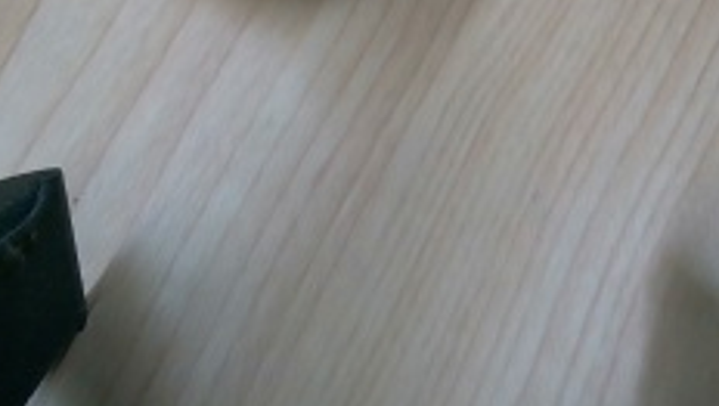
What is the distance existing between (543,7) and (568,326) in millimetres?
56

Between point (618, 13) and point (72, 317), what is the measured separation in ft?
0.32

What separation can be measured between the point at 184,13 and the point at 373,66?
0.03 meters

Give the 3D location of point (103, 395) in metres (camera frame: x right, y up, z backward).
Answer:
(-0.035, -0.026, -0.090)

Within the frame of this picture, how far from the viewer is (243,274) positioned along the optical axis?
3.83 inches

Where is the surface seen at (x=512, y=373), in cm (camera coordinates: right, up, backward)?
(2.1, -2.3, -9.2)

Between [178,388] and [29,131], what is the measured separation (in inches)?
1.91

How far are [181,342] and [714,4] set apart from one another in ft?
0.34

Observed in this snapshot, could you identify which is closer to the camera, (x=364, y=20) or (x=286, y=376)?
(x=286, y=376)

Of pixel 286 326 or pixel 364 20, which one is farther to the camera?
pixel 364 20

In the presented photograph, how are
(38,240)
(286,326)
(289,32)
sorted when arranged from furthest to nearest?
(289,32) → (286,326) → (38,240)

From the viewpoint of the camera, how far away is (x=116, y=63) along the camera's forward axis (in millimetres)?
111

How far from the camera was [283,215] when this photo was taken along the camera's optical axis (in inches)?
3.97

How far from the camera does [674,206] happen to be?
0.10 m

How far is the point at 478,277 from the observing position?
97 millimetres

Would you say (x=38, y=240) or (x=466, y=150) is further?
(x=466, y=150)

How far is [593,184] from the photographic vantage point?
0.339 ft

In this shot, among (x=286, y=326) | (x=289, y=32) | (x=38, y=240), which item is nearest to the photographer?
(x=38, y=240)

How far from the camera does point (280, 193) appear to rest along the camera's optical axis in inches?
4.03

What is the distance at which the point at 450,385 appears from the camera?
91 millimetres

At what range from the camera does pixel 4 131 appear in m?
0.11

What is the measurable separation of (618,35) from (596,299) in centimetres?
4.7

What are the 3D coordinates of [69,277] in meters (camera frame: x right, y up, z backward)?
(-0.035, -0.009, -0.080)
